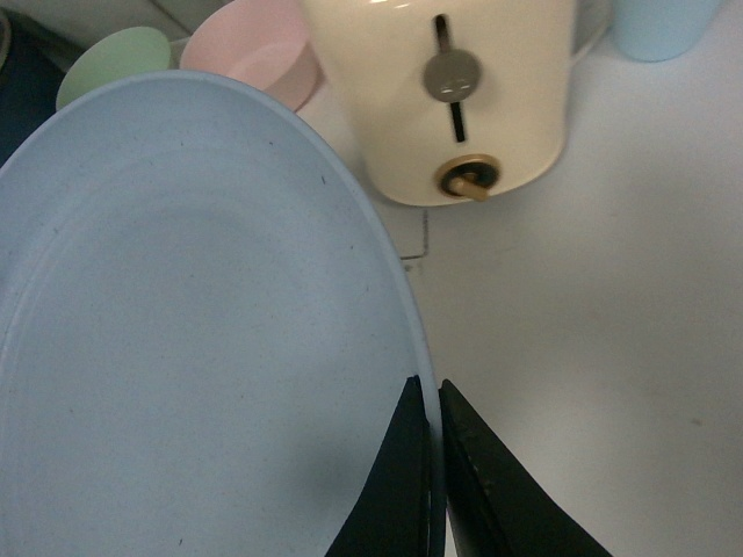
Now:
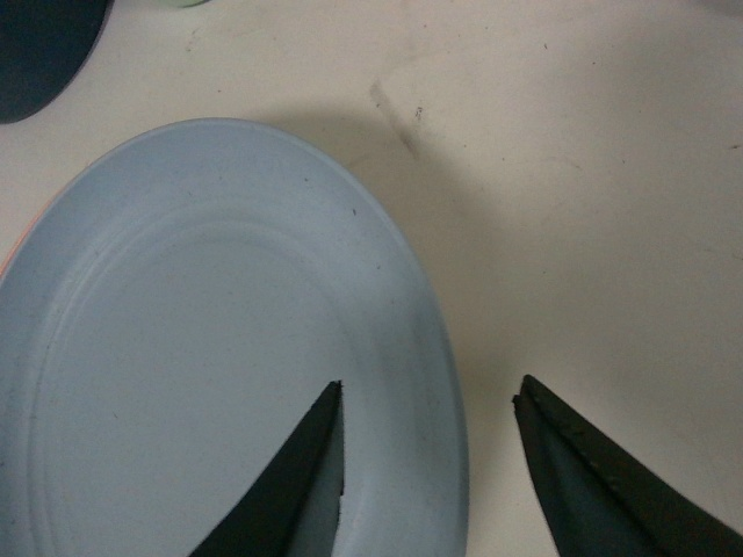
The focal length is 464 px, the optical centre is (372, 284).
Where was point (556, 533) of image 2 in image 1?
on the gripper
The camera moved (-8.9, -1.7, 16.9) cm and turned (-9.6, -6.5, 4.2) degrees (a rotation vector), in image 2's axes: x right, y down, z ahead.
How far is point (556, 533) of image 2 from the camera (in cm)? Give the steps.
Match in image 1: it moves with the camera, so can't triangulate
Estimated depth ≈ 8.8 cm
